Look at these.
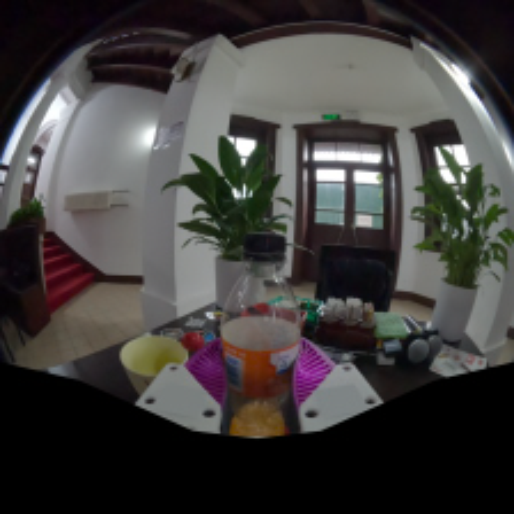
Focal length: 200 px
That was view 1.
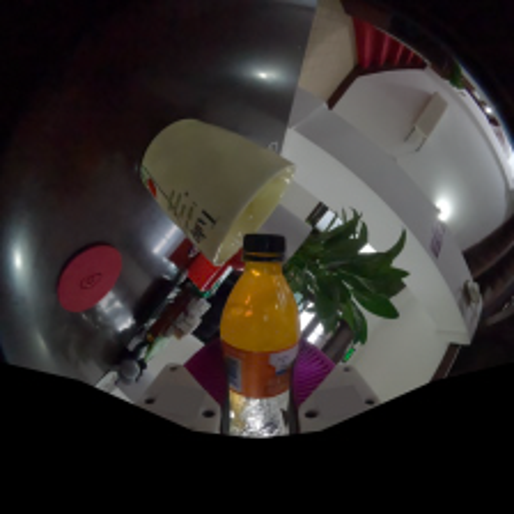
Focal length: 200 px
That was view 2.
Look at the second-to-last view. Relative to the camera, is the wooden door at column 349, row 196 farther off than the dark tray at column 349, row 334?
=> yes
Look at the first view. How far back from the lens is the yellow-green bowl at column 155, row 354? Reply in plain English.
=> The yellow-green bowl at column 155, row 354 lies at roughly 0.2 m from the camera.
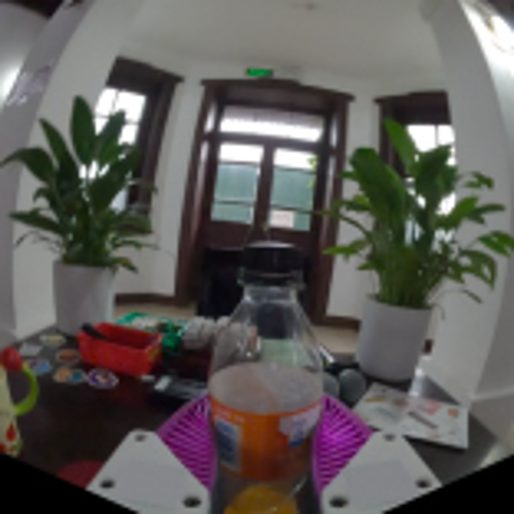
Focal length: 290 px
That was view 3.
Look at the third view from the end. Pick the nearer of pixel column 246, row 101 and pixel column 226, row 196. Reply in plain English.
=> Of pixel column 246, row 101 and pixel column 226, row 196, the lower depth value goes to pixel column 226, row 196.
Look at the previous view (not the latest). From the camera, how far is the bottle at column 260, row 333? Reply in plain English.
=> The bottle at column 260, row 333 lies at roughly 0.1 m from the camera.
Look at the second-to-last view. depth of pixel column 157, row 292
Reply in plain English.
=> Pixel column 157, row 292 has a depth from the camera of 0.3 m.
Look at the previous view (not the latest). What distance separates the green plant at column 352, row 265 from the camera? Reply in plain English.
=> The picture puts the green plant at column 352, row 265 at a depth of 0.5 m.
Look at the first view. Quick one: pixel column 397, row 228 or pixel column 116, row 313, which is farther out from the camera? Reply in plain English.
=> Out of pixel column 116, row 313 and pixel column 397, row 228, the one further from the camera is pixel column 397, row 228.
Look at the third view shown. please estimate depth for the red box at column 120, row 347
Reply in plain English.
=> Seen from the camera, the red box at column 120, row 347 lies at a depth of 0.4 m.
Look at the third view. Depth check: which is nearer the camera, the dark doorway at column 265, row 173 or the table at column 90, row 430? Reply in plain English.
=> When the dark doorway at column 265, row 173 and the table at column 90, row 430 are compared by distance to the camera, the closer is the table.
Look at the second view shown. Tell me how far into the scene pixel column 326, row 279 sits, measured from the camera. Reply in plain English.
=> The distance from the camera to pixel column 326, row 279 is 0.5 m.
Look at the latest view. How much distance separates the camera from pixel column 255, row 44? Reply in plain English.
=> Pixel column 255, row 44 sits 2.7 m from the camera.
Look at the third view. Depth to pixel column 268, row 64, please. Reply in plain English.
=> Along the camera's viewing axis, pixel column 268, row 64 is 3.1 m out.
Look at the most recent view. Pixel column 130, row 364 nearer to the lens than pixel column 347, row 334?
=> yes
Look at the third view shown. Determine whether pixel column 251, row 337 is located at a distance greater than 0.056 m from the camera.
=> yes
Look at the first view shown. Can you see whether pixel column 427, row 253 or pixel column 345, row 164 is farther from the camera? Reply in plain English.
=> Looking at pixel column 427, row 253 and pixel column 345, row 164, the one further back is pixel column 345, row 164.
